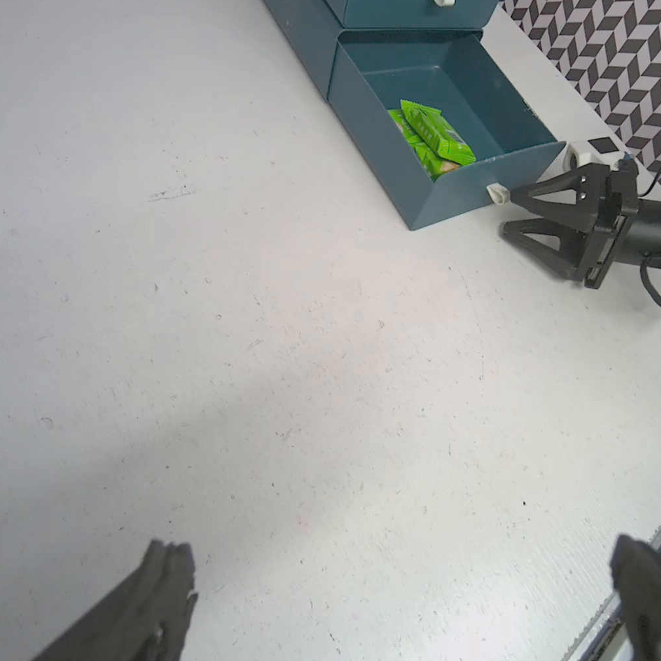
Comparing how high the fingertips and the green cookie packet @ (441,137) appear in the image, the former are lower.
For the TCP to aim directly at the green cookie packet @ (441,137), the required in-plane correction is 6.7 cm right and 2.4 cm up.
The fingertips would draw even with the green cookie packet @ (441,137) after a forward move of 41.5 cm.
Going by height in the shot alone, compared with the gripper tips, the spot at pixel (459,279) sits higher.
